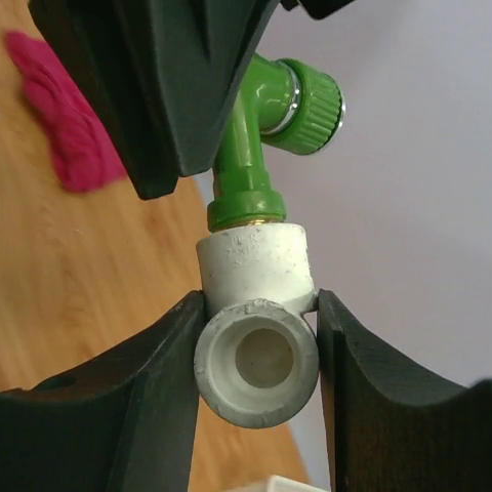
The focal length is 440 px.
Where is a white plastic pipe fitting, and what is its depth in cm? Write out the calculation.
Pixel: (255, 359)
Edge pixels: (256, 224), (256, 427)
Apparent span = 427 - 224 = 203 px
True span: about 6.0 cm
Depth = focal length * true span / apparent span = 440 * 6.0 / 203 = 13.0 cm
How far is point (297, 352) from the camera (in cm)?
12.6
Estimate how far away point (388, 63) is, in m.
0.671
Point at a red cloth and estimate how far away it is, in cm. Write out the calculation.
Pixel: (86, 159)
Edge pixels: (26, 35), (98, 187)
Apparent span = sqrt((98 - 26)^2 + (187 - 35)^2) = 168 px
True span: about 20.0 cm
Depth = focal length * true span / apparent span = 440 * 20.0 / 168 = 52.4 cm
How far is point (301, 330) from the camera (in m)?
0.126
